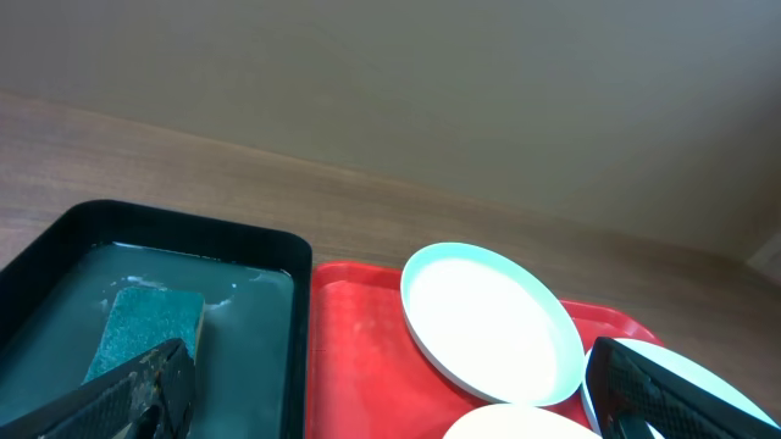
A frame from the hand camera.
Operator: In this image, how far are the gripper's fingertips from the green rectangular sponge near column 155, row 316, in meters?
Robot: around 0.220 meters
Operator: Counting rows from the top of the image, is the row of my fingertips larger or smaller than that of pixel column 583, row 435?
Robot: smaller
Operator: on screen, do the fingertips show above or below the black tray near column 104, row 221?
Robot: below
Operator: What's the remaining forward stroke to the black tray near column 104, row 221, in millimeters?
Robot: around 216 millimeters
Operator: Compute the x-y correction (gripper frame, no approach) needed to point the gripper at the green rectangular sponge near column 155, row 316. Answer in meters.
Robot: left by 0.151 meters and down by 0.095 meters
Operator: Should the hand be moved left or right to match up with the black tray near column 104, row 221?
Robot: left
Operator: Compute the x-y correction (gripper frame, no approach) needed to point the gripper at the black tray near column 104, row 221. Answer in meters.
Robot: left by 0.234 meters and down by 0.070 meters
